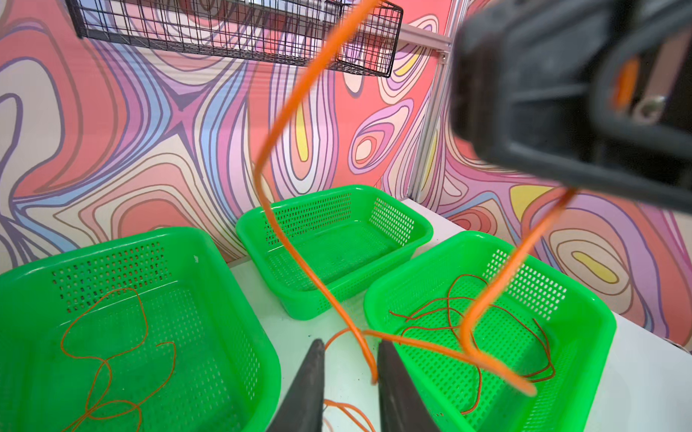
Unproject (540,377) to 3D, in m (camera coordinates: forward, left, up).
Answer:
(0.391, -0.304, -0.235)

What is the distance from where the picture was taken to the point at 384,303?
1.293 ft

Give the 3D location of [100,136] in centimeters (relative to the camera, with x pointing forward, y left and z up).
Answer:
(36.3, 34.8, 10.5)

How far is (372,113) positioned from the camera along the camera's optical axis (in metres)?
0.671

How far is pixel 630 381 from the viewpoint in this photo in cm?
41.0

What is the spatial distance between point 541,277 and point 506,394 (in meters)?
0.227

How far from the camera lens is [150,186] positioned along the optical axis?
0.424 metres

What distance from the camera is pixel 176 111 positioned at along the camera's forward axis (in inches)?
15.98

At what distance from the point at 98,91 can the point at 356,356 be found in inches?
20.00

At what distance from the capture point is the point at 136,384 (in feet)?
1.109

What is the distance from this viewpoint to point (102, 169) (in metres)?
0.378

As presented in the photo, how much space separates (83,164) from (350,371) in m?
0.475

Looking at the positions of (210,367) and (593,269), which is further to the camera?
(593,269)

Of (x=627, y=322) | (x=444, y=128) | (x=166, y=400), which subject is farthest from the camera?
(x=444, y=128)

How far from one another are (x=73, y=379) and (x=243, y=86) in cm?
46.1

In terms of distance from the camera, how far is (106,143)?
369 mm

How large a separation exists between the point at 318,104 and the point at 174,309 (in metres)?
0.459

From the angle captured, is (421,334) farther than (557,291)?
No

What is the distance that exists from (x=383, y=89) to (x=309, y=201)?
1.119 ft

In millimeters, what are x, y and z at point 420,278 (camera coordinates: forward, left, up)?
(459, -136, -106)

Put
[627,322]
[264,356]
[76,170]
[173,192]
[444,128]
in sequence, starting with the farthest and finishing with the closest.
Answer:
[444,128] → [627,322] → [173,192] → [76,170] → [264,356]

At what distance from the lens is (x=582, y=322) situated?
42.2 cm

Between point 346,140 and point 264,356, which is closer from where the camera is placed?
point 264,356
